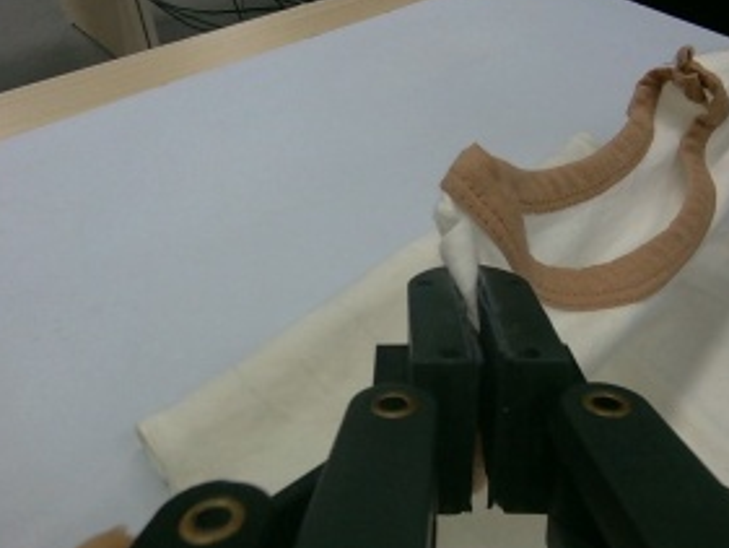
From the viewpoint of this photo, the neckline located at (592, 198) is 0.176 m away.
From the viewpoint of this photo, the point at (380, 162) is 0.327 m away.
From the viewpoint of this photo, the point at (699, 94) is 0.185 m away.
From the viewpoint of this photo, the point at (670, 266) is 0.168 m away.
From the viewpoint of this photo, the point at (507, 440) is 0.074 m away.
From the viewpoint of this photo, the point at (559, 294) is 0.163 m away.
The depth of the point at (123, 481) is 0.201 m.
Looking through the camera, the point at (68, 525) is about 0.191 m away.
